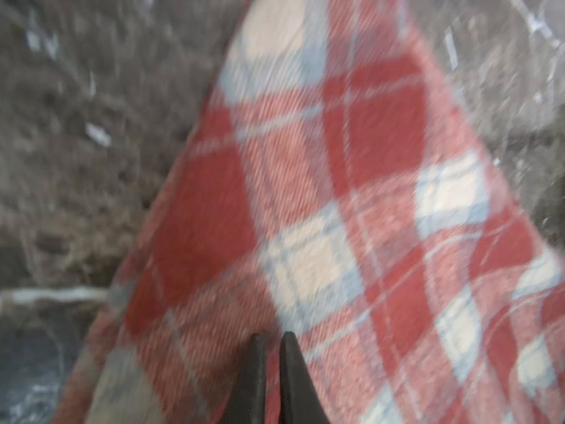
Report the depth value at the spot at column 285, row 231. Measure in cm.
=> 10.5 centimeters.
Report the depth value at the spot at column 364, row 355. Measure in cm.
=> 12.5 centimeters.
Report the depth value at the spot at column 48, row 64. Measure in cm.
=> 6.8 centimeters.
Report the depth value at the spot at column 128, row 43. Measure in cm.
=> 7.8 centimeters.
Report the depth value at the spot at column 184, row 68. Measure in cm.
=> 8.7 centimeters.
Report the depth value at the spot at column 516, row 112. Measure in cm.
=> 23.6 centimeters.
